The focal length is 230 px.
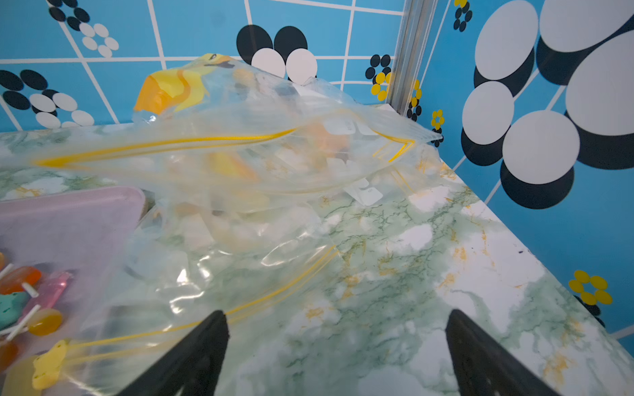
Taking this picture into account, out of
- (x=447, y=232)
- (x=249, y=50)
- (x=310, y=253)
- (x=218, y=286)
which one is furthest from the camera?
(x=249, y=50)

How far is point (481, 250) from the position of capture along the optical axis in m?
0.217

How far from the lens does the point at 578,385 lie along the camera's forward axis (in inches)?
5.76

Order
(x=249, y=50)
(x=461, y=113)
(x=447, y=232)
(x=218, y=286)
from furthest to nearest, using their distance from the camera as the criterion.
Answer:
(x=249, y=50), (x=461, y=113), (x=447, y=232), (x=218, y=286)

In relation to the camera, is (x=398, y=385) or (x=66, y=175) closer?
(x=398, y=385)

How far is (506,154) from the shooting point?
277mm

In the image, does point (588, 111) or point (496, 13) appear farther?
point (496, 13)

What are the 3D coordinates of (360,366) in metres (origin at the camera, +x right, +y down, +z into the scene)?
(0.030, 0.107, 0.155)

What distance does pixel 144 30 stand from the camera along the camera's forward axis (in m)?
0.331

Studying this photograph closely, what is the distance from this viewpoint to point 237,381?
148 mm

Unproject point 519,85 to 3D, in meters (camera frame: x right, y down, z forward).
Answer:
(0.243, -0.127, 0.255)

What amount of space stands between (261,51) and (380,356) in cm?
42.0

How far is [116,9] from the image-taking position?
0.312 meters

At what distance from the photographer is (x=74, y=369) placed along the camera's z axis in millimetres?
148

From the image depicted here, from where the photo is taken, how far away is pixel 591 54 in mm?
192

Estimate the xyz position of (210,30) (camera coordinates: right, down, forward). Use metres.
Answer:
(-0.159, -0.235, 0.347)

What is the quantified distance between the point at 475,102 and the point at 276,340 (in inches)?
14.69

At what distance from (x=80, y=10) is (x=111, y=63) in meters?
0.056

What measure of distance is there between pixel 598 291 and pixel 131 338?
413 millimetres

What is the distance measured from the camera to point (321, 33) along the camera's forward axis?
0.383m

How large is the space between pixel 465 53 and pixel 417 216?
0.258 m

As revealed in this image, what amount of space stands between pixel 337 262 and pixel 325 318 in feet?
0.151

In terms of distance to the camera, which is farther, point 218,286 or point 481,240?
point 481,240
